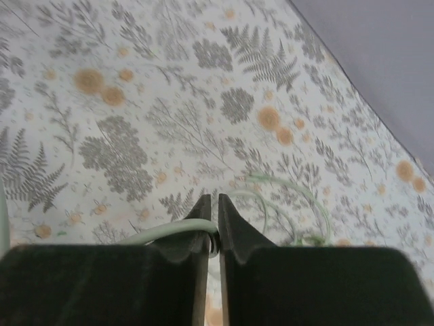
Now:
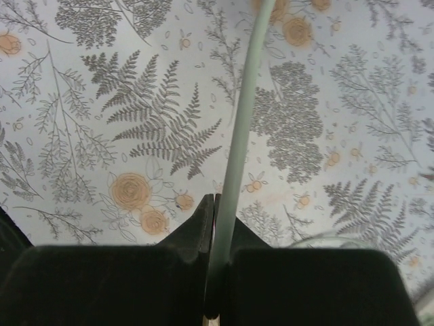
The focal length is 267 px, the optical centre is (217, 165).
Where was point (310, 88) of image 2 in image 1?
[130, 131]
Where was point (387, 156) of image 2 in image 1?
[205, 168]
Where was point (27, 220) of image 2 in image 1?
out of view
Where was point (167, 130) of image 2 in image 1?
[21, 178]
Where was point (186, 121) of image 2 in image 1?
[36, 169]
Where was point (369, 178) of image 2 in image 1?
[195, 187]
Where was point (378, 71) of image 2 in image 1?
[180, 111]
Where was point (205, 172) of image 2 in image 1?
[57, 205]
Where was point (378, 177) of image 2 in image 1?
[202, 185]
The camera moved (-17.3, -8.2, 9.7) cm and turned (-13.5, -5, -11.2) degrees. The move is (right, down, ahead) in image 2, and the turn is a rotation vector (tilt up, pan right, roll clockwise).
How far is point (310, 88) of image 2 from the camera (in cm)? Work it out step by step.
In image 1: (130, 131)
Lens distortion: small
Without the rotation = (130, 131) rotated by (13.5, 5, 11.2) degrees = (165, 51)
Parallax in x = 165 - 310 = -145 px
Pixels from centre = 165 - 217 = -52 px
Depth = (focal length * move right - pixels from centre * move ahead) / parallax = (267 * (-17.3) - (-52) * 9.7) / (-145) = (-4619.1 - (-504.4)) / (-145) = -4114.7 / (-145) = 28.4 cm
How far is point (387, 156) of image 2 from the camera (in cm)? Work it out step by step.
In image 1: (205, 168)
Lens distortion: small
Without the rotation = (205, 168) rotated by (13.5, 5, 11.2) degrees = (234, 104)
Parallax in x = 234 - 387 = -153 px
Pixels from centre = 234 - 217 = 17 px
Depth = (focal length * move right - pixels from centre * move ahead) / parallax = (267 * (-17.3) - 17 * 9.7) / (-153) = (-4619.1 - 164.9) / (-153) = -4784 / (-153) = 31.3 cm
